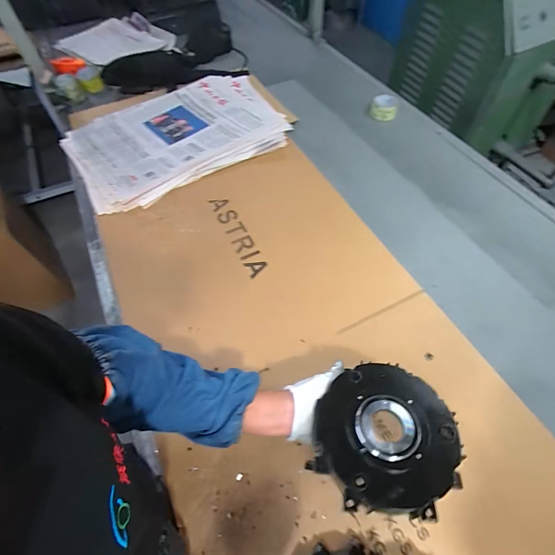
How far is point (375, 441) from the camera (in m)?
0.390
